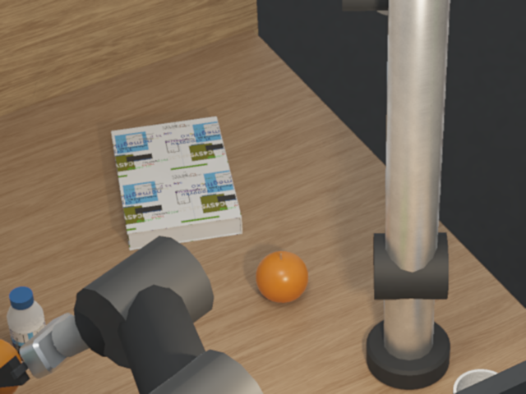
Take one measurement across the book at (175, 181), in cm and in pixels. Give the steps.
True span ~ 16.1 cm
Opposite edges: (120, 190), (230, 174)
Span in the image = sqrt((230 - 120)**2 + (190 - 174)**2) = 111 px
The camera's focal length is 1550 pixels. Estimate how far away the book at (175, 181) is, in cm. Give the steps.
Distance from the camera = focal length * true span / span in the image = 1550 * 16.1 / 111 = 224.8 cm
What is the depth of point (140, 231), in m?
2.16
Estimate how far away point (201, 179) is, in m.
2.24
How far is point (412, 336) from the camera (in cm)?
192.4
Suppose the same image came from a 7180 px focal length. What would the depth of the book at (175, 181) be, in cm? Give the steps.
Distance from the camera = focal length * true span / span in the image = 7180 * 16.1 / 111 = 1041.4 cm
